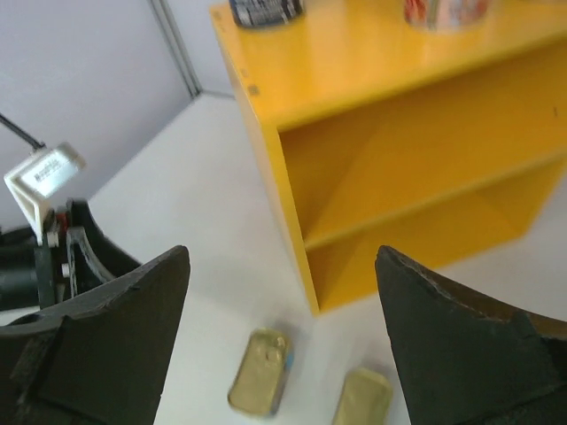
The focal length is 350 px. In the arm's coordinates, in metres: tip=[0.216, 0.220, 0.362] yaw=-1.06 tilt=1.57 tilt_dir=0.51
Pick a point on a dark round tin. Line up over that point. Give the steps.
Dark round tin: at (252, 13)
Where the gripper would land: (331, 403)
Gap right in the image ≈ -0.028 m
Gap up in the image ≈ 0.253 m
Image right, in the arm's axes = (cos(yaw), sin(yaw)) = (cos(-1.06), sin(-1.06)) = (0.489, -0.872)
Image up, in the arm's axes = (-sin(yaw), cos(yaw)) = (0.872, 0.489)
Move = gap right × image right + gap up × image up = -0.028 × (0.489, -0.872) + 0.253 × (0.872, 0.489) = (0.207, 0.148) m
Goal = tip + move = (0.216, 0.220) + (0.207, 0.148) = (0.423, 0.368) m
Length of the move = √(0.207² + 0.148²) = 0.254 m
Already lined up (within 0.02 m)? 0.254 ≥ 0.02, so no
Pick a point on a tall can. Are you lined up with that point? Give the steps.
Tall can: at (426, 13)
Where the gripper would land: (331, 403)
Gap right in the image ≈ 0.112 m
Gap up in the image ≈ 0.204 m
Image right, in the arm's axes = (cos(yaw), sin(yaw)) = (cos(-1.06), sin(-1.06)) = (0.489, -0.872)
Image up, in the arm's axes = (-sin(yaw), cos(yaw)) = (0.872, 0.489)
Move = gap right × image right + gap up × image up = 0.112 × (0.489, -0.872) + 0.204 × (0.872, 0.489) = (0.233, 0.002) m
Goal = tip + move = (0.216, 0.220) + (0.233, 0.002) = (0.449, 0.222) m
Length of the move = √(0.233² + 0.002²) = 0.233 m
Lined up (within 0.02 m)? 0.233 ≥ 0.02, so no
